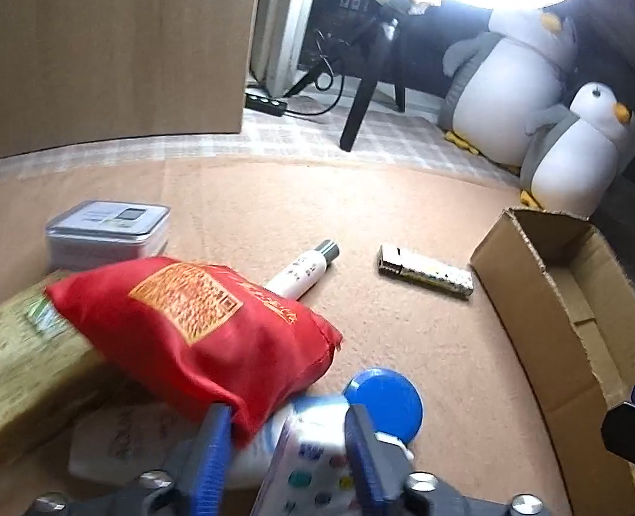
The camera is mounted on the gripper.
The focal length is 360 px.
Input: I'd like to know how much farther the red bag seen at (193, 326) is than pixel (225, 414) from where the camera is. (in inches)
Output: 1.0 inches
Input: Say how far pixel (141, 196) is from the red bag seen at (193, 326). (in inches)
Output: 7.6 inches
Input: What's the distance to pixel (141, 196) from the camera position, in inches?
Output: 10.7 inches
